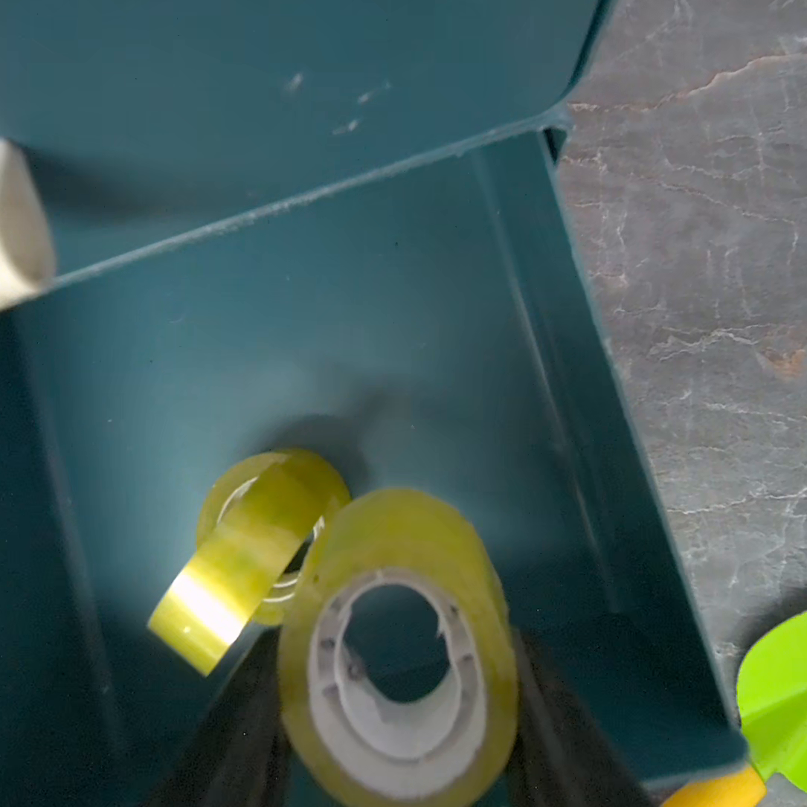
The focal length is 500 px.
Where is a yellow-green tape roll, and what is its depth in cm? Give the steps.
Pixel: (404, 760)
Opposite edges: (278, 669), (511, 646)
Span in the image = √((511 - 278)² + (669 - 646)²) = 234 px
True span ≈ 3.6 cm
Distance = focal length · true span / span in the image = 500 · 3.6 / 234 = 7.7 cm
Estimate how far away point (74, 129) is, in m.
0.07
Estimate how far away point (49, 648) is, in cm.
15.4
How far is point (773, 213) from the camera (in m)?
0.24
